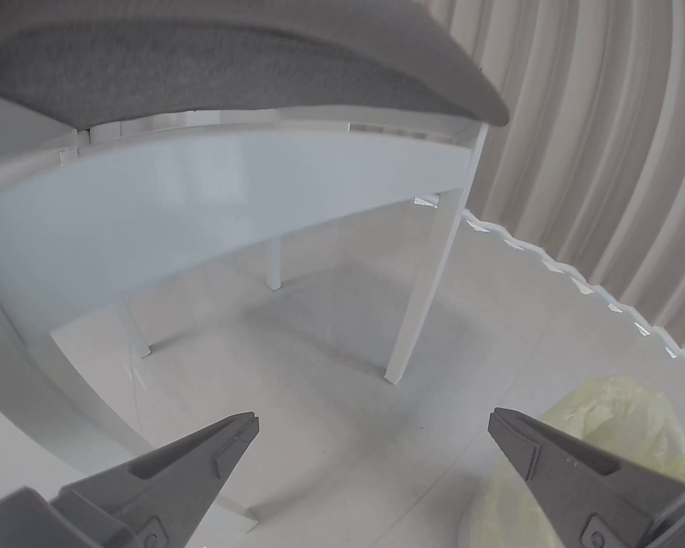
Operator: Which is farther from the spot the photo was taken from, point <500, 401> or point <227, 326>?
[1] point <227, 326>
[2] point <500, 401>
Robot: [1]
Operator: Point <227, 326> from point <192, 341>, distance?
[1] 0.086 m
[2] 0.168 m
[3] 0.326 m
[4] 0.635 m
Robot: [1]
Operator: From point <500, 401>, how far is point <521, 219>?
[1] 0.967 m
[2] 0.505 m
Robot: [1]
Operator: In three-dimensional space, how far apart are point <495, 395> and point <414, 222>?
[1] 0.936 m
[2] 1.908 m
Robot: [1]
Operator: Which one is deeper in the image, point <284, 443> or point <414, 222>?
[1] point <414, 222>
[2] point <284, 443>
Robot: [1]
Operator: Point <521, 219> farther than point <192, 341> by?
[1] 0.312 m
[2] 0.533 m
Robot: [2]
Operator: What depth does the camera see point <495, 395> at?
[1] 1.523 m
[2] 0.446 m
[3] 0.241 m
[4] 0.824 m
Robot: [2]
